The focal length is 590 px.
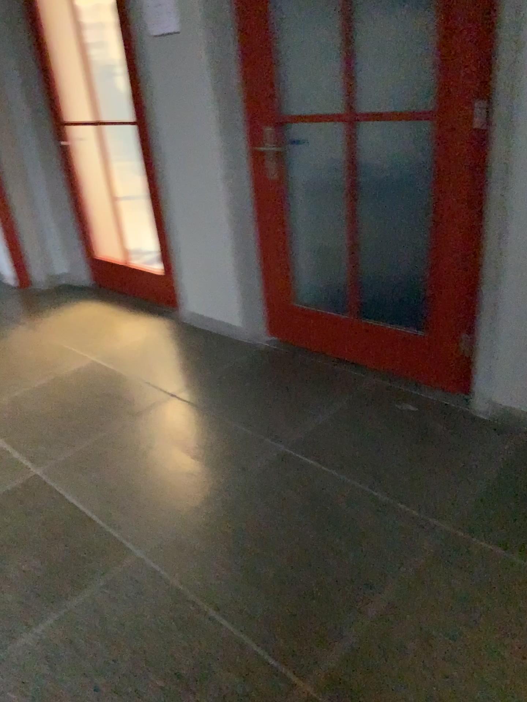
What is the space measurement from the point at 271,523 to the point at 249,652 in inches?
18.1

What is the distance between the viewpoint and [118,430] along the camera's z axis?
8.22ft

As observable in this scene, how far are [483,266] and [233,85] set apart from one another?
4.44ft

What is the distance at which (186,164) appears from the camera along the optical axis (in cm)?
300

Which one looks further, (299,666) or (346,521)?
(346,521)

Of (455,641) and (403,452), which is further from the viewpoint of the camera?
(403,452)

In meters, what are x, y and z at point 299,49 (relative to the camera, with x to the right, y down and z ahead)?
(0.15, -1.24, 2.46)

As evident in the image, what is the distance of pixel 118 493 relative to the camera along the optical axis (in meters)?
2.12

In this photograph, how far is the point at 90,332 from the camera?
3.49 meters

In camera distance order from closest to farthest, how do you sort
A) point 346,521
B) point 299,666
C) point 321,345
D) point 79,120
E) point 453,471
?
point 299,666
point 346,521
point 453,471
point 321,345
point 79,120

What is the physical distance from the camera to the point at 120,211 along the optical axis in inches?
150

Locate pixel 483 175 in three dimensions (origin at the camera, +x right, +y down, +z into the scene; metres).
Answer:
(0.79, -0.60, 2.08)

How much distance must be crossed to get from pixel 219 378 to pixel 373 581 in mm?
1381

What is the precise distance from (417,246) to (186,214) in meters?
1.34

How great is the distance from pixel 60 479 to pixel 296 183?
1.95 meters

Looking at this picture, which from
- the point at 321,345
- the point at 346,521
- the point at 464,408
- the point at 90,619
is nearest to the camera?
the point at 90,619

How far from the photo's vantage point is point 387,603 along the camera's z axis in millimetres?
1587

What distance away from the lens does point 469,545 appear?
174 centimetres

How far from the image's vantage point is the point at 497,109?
1932 millimetres

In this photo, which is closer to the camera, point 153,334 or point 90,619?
point 90,619

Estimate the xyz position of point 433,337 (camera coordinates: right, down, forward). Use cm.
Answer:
(71, -3, 243)

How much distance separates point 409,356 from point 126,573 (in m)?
1.46

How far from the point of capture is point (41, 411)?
8.89ft
